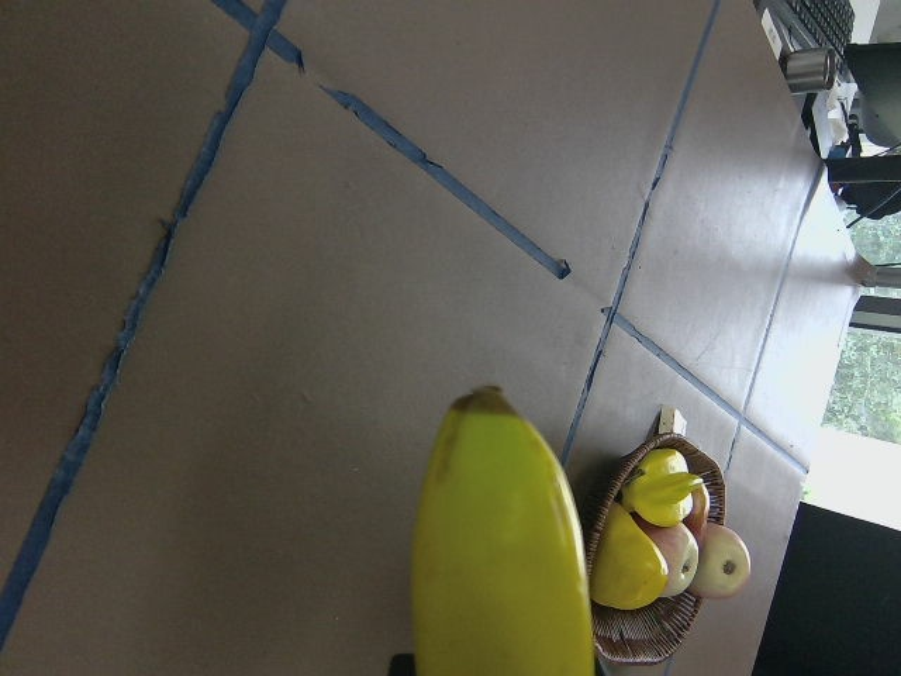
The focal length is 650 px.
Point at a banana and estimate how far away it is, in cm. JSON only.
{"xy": [499, 556], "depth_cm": 11.6}
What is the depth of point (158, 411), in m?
0.319
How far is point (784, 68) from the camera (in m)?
0.885
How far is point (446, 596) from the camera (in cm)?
11.7
